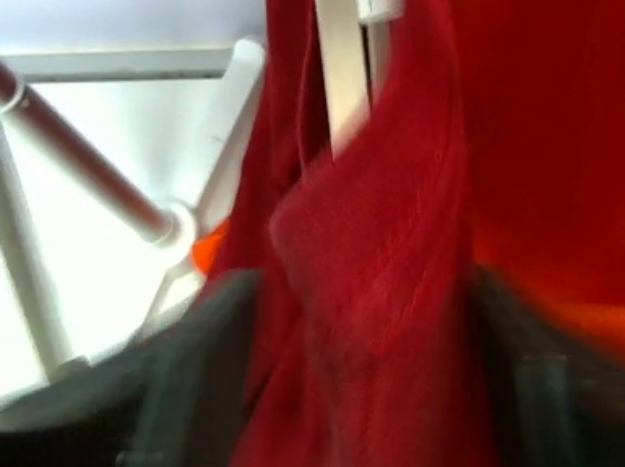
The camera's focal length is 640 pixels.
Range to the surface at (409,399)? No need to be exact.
It's about 11 centimetres away.

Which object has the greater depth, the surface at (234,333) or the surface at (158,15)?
It's the surface at (158,15).

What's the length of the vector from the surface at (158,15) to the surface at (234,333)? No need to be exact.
Approximately 49 centimetres.

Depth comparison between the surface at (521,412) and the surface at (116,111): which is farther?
It's the surface at (116,111).

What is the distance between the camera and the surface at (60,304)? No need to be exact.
52 centimetres.

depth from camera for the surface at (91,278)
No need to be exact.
Roughly 52 centimetres.

